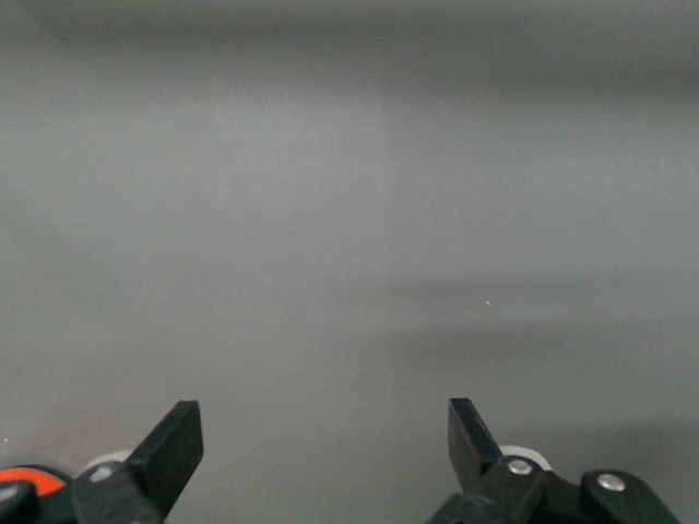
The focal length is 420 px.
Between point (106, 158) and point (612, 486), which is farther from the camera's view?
point (106, 158)

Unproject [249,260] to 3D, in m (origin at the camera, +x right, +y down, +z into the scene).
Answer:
(-0.138, -0.009, 0.566)

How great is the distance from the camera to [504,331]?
57.9 centimetres

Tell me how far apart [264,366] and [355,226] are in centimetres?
23.3

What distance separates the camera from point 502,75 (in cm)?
52.4

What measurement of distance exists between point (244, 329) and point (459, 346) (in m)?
0.297

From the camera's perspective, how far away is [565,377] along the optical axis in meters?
0.588

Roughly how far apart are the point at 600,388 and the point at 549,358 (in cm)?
8.6

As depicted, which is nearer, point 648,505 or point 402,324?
point 648,505

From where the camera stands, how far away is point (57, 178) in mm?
551

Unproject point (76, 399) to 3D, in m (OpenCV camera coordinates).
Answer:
(-0.398, 0.191, 0.604)

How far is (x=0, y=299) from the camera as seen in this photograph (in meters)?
0.580

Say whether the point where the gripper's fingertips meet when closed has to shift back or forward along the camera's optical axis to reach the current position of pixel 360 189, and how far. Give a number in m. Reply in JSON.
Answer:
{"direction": "forward", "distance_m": 0.385}

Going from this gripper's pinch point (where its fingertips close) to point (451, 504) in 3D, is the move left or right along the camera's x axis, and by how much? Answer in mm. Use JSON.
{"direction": "right", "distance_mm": 30}

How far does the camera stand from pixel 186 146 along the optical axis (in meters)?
0.543

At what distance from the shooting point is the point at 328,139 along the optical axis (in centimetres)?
53.9

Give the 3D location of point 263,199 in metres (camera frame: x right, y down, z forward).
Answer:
(-0.116, -0.088, 0.553)

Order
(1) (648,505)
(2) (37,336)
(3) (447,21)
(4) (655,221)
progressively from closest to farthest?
(1) (648,505)
(3) (447,21)
(4) (655,221)
(2) (37,336)

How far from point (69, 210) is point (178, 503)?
17.85 inches

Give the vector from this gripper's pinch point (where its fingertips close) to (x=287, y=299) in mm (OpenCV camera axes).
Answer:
(-78, -18, 411)

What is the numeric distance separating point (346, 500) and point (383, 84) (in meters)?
0.587

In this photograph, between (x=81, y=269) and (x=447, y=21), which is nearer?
(x=447, y=21)

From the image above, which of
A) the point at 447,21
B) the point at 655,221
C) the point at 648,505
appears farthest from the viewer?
the point at 655,221

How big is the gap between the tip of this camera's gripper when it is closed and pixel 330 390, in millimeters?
447

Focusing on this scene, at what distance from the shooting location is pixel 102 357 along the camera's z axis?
0.593m

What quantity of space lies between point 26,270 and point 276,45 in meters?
0.452

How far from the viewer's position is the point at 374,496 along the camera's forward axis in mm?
624
